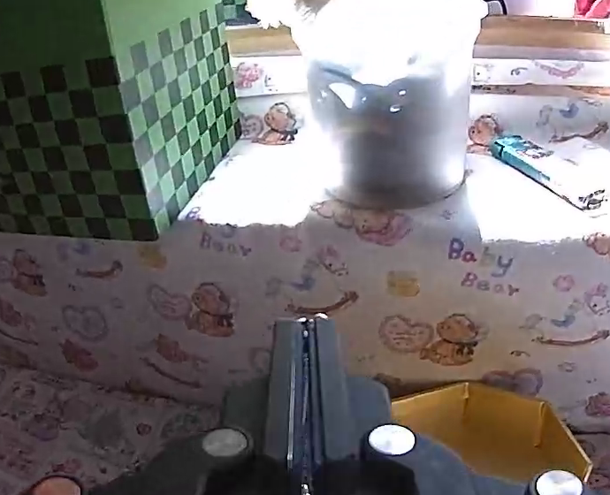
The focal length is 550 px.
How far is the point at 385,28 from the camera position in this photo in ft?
0.676

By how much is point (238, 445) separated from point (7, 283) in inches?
12.37

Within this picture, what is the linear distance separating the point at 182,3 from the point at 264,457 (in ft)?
0.802

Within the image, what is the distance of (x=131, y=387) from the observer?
359mm

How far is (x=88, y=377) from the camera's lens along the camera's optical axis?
0.368m

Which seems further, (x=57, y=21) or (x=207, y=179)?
(x=207, y=179)

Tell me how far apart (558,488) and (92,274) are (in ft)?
0.948

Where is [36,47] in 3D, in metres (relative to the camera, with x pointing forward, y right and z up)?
(0.205, -0.119, 0.086)

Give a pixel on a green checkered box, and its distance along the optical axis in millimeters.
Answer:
(57, 120), 225 millimeters

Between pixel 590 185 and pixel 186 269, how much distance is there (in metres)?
0.210

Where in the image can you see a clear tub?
[393,127]

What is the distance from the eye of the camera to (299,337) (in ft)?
0.377

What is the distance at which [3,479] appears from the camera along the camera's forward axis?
0.926 ft

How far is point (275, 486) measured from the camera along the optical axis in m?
0.077

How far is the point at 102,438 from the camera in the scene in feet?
1.043

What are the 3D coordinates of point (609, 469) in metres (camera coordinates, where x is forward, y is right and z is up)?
(0.255, 0.172, -0.131)

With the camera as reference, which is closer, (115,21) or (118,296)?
(115,21)

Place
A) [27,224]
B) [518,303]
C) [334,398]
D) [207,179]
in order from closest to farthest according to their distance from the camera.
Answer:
[334,398], [518,303], [27,224], [207,179]

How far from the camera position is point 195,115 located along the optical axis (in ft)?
0.930
